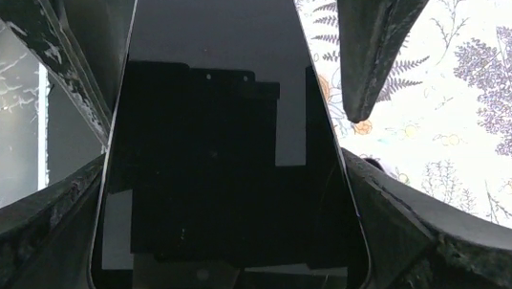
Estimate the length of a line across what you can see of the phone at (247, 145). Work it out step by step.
True size: about 6.7 cm
Edges: (108, 152), (337, 142)
Size in the image = sqrt((337 - 108)^2 + (152 - 142)^2) = 229 px
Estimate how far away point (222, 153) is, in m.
0.12
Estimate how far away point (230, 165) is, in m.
0.12
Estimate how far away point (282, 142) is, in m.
0.12
